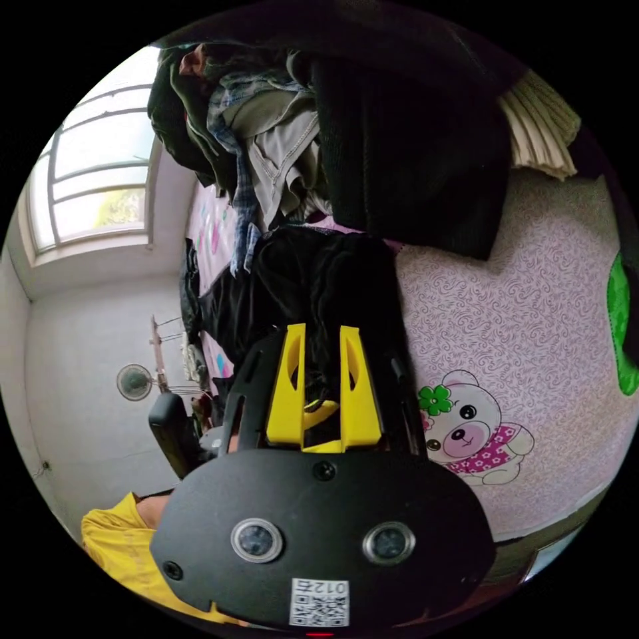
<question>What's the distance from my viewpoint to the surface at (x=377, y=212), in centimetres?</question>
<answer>about 12.7 cm</answer>
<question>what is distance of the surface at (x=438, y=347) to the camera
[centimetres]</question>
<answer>about 15.0 cm</answer>
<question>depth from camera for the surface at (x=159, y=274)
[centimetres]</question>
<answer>about 180.7 cm</answer>
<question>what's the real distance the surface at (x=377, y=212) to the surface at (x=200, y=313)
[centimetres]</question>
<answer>about 104.3 cm</answer>
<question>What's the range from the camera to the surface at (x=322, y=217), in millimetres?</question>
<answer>about 226 mm</answer>
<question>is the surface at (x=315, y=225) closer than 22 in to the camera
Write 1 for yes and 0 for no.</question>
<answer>1</answer>
